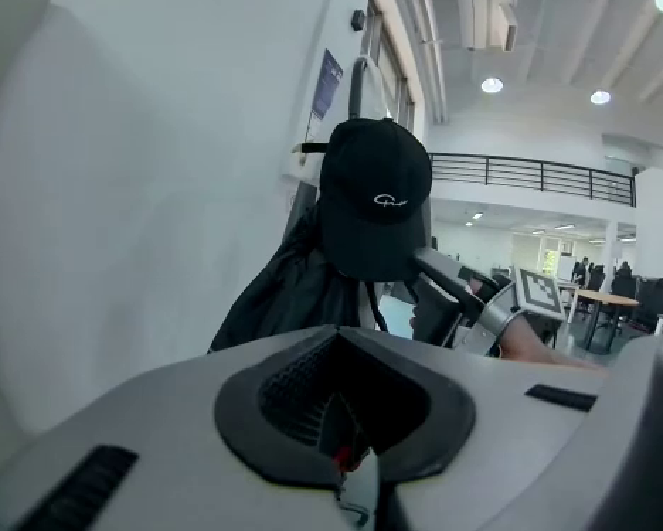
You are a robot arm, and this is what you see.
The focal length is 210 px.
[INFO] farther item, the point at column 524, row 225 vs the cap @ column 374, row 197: The point at column 524, row 225
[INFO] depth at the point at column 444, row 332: 0.248 m
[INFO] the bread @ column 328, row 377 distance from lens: No bread visible
